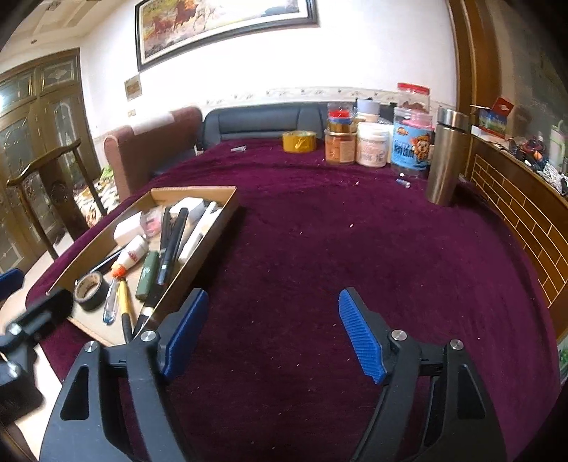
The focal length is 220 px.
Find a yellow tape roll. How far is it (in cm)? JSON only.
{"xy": [294, 141], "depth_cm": 60.2}
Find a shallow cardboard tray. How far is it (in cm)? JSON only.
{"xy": [103, 244], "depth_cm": 28.4}
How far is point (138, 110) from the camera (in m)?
1.849
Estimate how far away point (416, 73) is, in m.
1.063
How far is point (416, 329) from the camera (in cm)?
16.2
